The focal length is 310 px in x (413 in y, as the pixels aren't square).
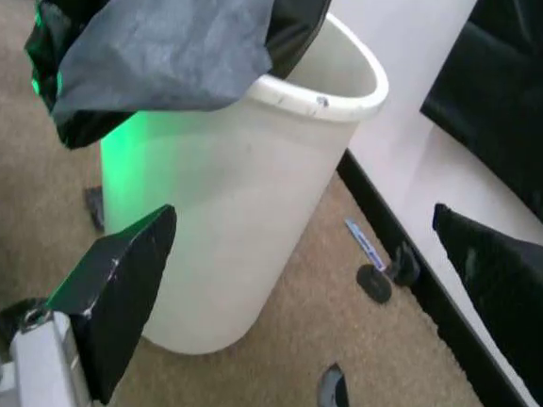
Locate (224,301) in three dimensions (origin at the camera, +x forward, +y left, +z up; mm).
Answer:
(296, 45, -72)

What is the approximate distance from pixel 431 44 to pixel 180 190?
508mm

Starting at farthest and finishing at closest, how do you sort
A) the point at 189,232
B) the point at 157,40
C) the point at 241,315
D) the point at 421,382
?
the point at 421,382
the point at 241,315
the point at 189,232
the point at 157,40

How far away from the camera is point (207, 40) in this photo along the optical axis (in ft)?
0.526

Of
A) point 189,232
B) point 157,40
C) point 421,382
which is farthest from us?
point 421,382

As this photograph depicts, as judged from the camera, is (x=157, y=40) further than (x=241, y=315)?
No

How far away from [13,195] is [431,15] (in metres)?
0.671

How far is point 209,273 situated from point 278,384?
0.169 m

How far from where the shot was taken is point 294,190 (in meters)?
0.236

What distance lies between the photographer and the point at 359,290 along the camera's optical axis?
52.3cm

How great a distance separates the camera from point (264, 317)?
420mm

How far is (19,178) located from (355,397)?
19.59 inches

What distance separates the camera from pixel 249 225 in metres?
0.243

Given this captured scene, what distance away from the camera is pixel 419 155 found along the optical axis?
22.14 inches

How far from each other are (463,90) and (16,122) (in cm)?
67.7

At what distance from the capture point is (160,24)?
6.11 inches

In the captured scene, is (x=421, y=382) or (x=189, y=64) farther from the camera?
(x=421, y=382)

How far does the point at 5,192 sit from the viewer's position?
15.27 inches

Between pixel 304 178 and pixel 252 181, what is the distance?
0.136 feet

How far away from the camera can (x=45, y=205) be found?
0.396m

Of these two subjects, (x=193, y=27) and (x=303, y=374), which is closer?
(x=193, y=27)

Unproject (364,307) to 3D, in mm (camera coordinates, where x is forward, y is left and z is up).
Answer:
(502, -152, -129)

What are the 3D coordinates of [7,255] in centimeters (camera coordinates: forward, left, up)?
(34.2, 29.8, -4.4)
